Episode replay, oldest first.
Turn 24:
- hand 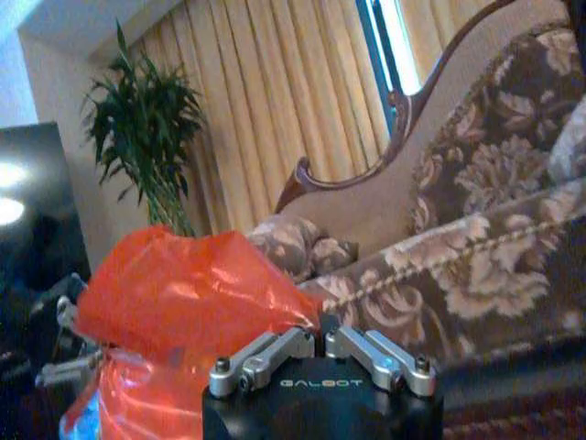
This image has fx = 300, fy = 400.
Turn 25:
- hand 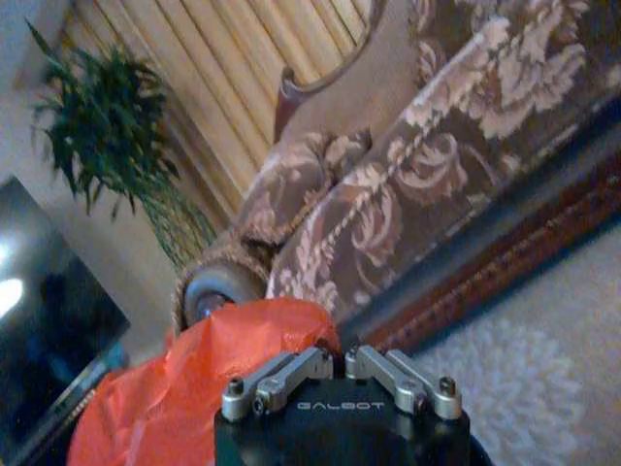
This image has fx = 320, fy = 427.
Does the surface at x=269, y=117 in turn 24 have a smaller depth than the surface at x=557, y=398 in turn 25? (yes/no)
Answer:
no
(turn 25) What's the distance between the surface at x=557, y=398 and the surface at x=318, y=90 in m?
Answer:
around 1.38 m
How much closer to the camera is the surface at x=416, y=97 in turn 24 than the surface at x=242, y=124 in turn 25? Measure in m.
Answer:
0.80 m
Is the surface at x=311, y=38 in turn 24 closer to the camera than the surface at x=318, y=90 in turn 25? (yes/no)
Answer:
no
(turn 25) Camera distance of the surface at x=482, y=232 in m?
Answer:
around 0.76 m
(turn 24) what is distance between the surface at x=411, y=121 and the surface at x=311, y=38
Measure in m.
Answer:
around 1.04 m
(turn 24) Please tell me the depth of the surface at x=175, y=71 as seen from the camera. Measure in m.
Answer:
around 2.04 m
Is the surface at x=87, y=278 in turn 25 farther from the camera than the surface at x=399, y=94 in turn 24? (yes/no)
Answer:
yes
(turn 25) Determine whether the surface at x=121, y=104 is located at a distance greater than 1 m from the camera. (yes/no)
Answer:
yes
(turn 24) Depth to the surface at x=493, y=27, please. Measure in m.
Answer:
around 1.44 m
